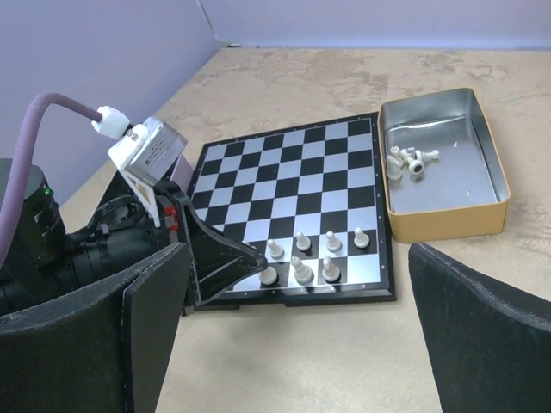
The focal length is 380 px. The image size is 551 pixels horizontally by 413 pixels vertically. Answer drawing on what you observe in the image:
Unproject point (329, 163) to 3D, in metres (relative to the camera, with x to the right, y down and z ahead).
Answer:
(0.071, -0.056, 0.486)

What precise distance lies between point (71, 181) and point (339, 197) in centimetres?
50.7

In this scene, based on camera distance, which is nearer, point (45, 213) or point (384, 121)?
point (45, 213)

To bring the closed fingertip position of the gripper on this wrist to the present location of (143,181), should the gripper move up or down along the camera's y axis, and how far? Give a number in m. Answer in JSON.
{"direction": "up", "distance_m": 0.035}

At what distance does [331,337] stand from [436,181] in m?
0.218

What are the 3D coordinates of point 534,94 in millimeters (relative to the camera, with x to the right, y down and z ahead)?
(339, -148, 465)

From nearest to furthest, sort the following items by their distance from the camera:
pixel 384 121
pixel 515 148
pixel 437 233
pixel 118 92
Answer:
1. pixel 437 233
2. pixel 515 148
3. pixel 384 121
4. pixel 118 92

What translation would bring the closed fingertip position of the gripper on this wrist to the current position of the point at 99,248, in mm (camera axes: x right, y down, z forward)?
(-137, 13, 131)

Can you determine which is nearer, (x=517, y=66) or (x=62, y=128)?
(x=517, y=66)

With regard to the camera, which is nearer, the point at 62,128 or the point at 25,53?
the point at 25,53

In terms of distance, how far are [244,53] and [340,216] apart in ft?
1.748

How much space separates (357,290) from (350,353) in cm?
5.9

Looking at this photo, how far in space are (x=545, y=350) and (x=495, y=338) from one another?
17 mm

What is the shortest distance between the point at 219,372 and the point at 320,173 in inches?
10.28

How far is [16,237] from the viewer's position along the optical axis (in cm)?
22.5

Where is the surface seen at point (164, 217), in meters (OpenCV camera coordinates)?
(-0.080, 0.008, 0.277)

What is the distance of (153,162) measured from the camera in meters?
0.263

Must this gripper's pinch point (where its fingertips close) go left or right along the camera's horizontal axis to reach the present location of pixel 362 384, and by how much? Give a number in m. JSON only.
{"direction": "right", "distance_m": 0.068}

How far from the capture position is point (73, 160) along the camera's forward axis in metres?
0.691

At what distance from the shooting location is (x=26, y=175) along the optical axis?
0.211 m

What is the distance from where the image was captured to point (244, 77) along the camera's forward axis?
74.8cm

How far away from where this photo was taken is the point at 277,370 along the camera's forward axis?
1.169ft

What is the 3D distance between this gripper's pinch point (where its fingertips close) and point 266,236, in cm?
29.6

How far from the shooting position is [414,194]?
1.398 feet

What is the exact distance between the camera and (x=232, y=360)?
0.378 metres

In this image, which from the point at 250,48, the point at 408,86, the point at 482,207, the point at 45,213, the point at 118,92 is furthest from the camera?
the point at 250,48

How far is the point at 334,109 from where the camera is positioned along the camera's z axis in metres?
0.584
